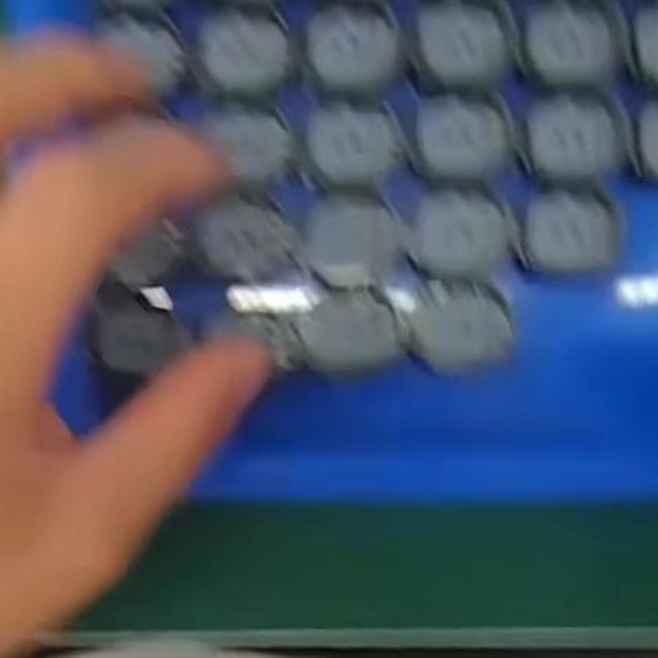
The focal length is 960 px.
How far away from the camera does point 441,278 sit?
26.6 centimetres

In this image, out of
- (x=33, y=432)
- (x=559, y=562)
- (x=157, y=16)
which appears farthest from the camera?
(x=559, y=562)

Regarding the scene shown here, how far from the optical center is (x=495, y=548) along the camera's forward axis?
0.303m

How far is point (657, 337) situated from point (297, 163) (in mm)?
108

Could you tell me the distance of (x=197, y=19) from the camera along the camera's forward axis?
10.50 inches

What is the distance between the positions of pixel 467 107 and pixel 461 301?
0.176 ft

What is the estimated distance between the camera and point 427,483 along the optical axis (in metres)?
0.278

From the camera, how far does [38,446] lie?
0.174 metres

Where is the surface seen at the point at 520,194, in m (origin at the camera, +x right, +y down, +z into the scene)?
(0.052, -0.037, 0.268)

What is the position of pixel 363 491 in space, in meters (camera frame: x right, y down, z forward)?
(0.010, 0.047, 0.278)

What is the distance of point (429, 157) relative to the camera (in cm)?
26.7

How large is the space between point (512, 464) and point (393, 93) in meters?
0.109

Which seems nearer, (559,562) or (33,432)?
(33,432)

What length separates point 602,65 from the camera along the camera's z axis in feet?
0.888

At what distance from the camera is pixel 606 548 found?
0.955 feet

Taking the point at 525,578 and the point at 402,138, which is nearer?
the point at 402,138

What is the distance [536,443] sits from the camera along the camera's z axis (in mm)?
275

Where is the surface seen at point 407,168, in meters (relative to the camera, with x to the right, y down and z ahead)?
(0.021, -0.044, 0.267)

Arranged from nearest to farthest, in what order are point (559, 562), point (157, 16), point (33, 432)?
1. point (33, 432)
2. point (157, 16)
3. point (559, 562)

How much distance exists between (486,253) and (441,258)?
0.041 feet

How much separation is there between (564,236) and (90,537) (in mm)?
154

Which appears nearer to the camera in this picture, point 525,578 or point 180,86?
point 180,86

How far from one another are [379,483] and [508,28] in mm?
131
